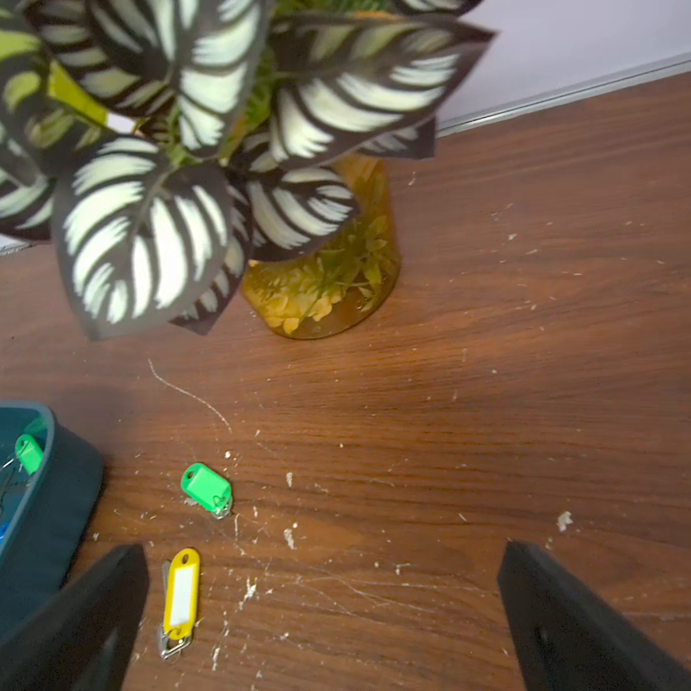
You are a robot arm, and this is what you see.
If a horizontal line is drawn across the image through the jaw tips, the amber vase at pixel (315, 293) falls above it.
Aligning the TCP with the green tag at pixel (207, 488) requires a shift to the left.
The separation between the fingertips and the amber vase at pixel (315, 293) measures 22.4 cm.
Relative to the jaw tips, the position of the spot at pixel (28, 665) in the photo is lower.
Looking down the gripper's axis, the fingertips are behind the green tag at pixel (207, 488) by 15.6 cm.
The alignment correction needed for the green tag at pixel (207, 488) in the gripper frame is 8.0 cm left and 13.3 cm down.
